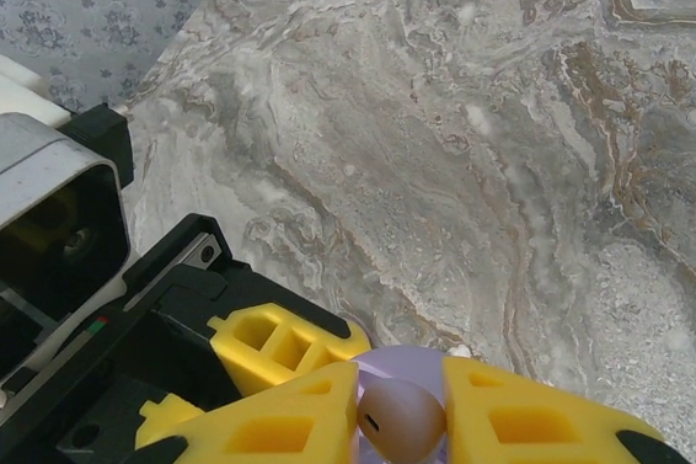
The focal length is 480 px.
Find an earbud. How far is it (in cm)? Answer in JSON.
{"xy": [400, 415], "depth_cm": 8.6}
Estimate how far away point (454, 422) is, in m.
0.073
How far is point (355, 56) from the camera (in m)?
0.457
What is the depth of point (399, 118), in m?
0.406
